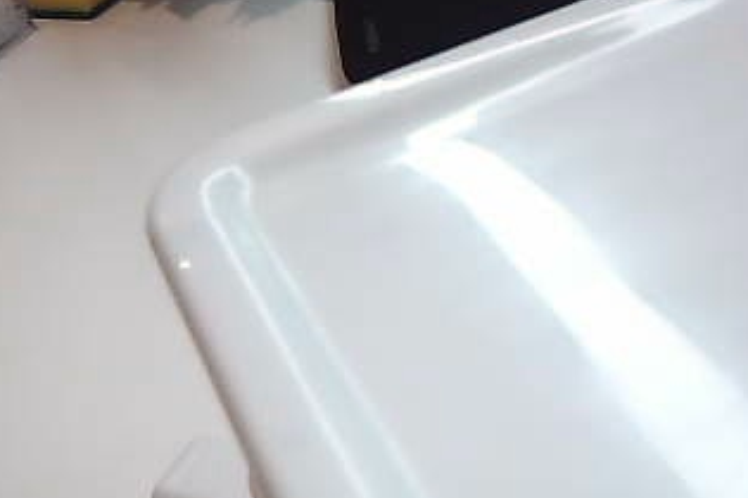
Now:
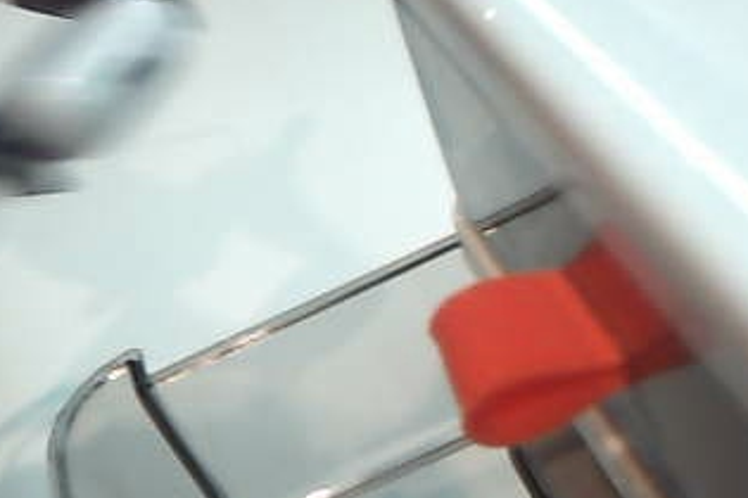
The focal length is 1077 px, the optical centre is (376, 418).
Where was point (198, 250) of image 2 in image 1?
[53, 399]
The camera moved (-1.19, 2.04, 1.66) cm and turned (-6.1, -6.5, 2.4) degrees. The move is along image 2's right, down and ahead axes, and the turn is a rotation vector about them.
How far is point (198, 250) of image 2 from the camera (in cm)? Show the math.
Match in image 1: (53, 399)
Lens distortion: small
Corrected for the turn = (53, 399) rotated by (6.1, 6.5, -2.4) degrees = (178, 296)
Shift in y = 296 - 250 = 46 px
Pixels from centre = 296 - 418 = -122 px
Depth = (focal length × move down - pixels from centre × move ahead) / shift = (1077 × 2.04 - (-122) × 1.66) / 46 = (2197.08 - (-202.52)) / 46 = 2399.6 / 46 = 52.2 cm
